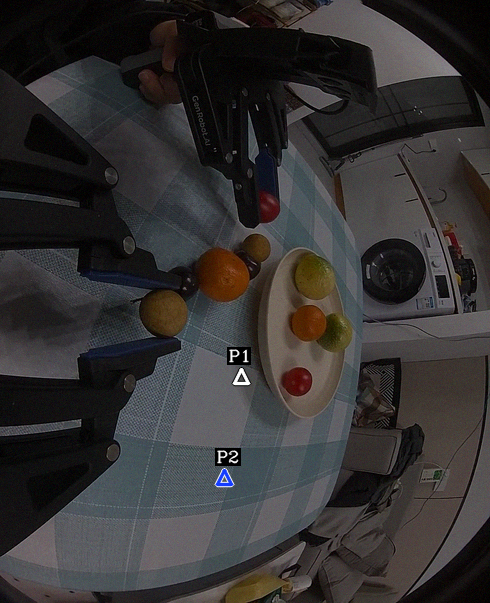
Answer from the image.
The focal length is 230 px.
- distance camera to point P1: 20 centimetres
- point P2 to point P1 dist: 10 centimetres
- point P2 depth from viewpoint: 17 centimetres
